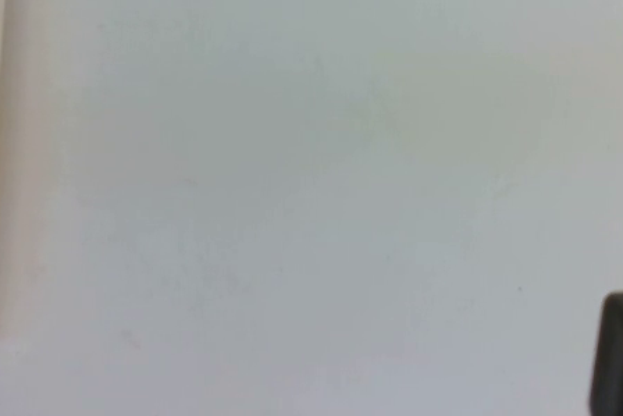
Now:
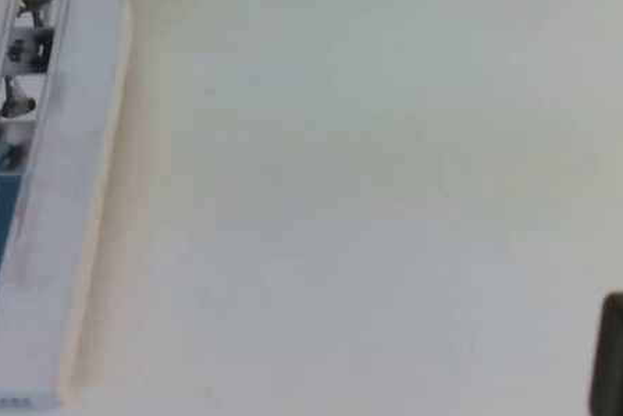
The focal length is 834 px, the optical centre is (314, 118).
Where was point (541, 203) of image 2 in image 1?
[444, 108]
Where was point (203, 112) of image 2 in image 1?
[93, 47]
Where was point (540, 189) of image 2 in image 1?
[442, 94]
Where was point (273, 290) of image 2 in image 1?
[181, 222]
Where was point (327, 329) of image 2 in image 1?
[240, 255]
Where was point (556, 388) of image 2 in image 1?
[469, 287]
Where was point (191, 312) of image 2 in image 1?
[98, 253]
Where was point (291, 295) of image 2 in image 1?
[200, 226]
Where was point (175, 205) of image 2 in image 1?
[72, 146]
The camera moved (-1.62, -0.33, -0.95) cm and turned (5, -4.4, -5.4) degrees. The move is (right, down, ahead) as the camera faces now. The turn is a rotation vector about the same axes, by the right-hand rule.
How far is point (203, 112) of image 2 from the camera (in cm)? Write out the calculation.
Match in image 1: (93, 47)
Lens distortion: small
Corrected for the turn = (93, 47) rotated by (-5, 4.4, 5.4) degrees = (165, 103)
Disparity in x = 165 − 203 = -38 px
Pixels from centre = 165 − 314 = -149 px
Depth = (focal length × move right − pixels from centre × move ahead) ÷ disparity = (834 × (-1.62) − (-149) × (-0.95)) ÷ (-38) = (-1351.08 − 141.55) ÷ (-38) = -1492.63 ÷ (-38) = 39.3 cm
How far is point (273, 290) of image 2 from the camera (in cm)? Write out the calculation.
Match in image 1: (181, 222)
Lens distortion: small
Corrected for the turn = (181, 222) rotated by (-5, 4.4, 5.4) degrees = (232, 285)
Disparity in x = 232 − 273 = -41 px
Pixels from centre = 232 − 314 = -82 px
Depth = (focal length × move right − pixels from centre × move ahead) ÷ disparity = (834 × (-1.62) − (-82) × (-0.95)) ÷ (-41) = (-1351.08 − 77.9) ÷ (-41) = -1428.98 ÷ (-41) = 34.9 cm
